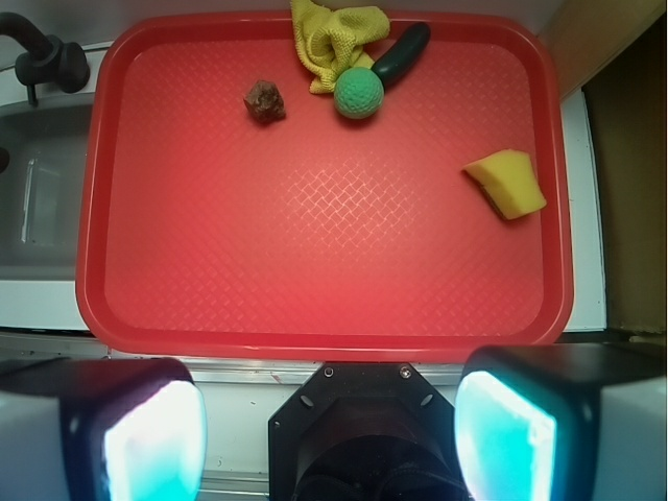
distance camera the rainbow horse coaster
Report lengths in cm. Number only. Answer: Not visible.
Find the distance between the cloth and the camera. Report lengths in cm. Number only. Answer: 26.3
How far does the camera sit from the surface at column 279, row 48 (cm)? Number only. Answer: 31.2
